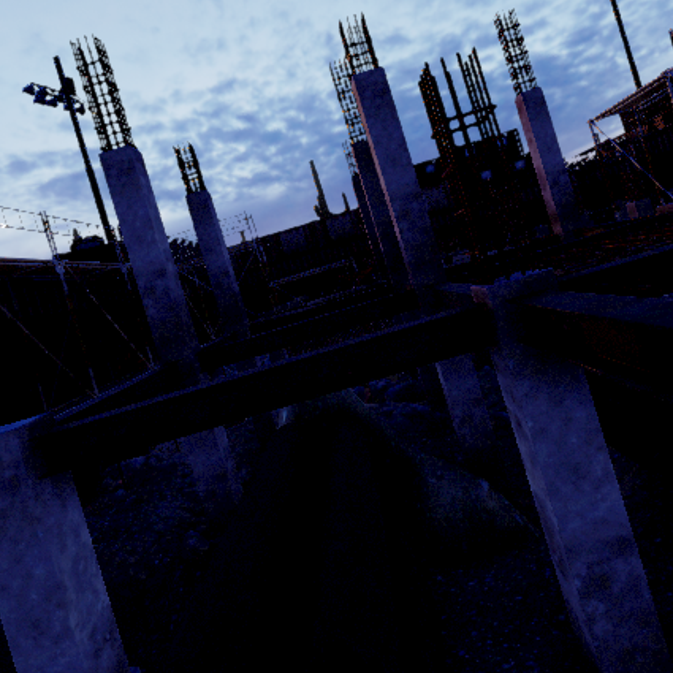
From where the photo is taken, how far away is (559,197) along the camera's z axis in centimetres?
1391

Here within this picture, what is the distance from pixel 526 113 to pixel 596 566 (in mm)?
12639

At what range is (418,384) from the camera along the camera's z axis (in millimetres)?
18663

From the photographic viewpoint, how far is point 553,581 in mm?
7030

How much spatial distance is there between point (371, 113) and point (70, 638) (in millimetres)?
8531

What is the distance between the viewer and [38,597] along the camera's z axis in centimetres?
488

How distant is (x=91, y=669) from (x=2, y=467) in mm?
2008

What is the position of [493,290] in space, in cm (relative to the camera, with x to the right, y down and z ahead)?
(138, -42, 442)

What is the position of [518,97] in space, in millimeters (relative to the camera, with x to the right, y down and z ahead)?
(5248, -6909, 13810)

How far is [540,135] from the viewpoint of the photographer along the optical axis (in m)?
13.7

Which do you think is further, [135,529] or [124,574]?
[135,529]

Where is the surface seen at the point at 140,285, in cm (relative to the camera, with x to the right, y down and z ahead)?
(-370, -100, 952)

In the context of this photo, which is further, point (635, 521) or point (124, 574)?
point (124, 574)

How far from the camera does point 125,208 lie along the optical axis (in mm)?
9347

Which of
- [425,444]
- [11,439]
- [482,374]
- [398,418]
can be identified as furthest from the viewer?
[482,374]

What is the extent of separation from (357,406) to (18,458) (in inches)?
282

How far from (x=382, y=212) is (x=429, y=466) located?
23.9 ft

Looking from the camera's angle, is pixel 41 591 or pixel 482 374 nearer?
pixel 41 591

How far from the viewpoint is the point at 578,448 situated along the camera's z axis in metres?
4.58

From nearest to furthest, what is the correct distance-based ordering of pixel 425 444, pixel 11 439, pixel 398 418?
pixel 11 439 → pixel 425 444 → pixel 398 418

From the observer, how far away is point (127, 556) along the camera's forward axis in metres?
10.4

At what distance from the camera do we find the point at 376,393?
906 inches

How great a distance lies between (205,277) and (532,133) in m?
24.4
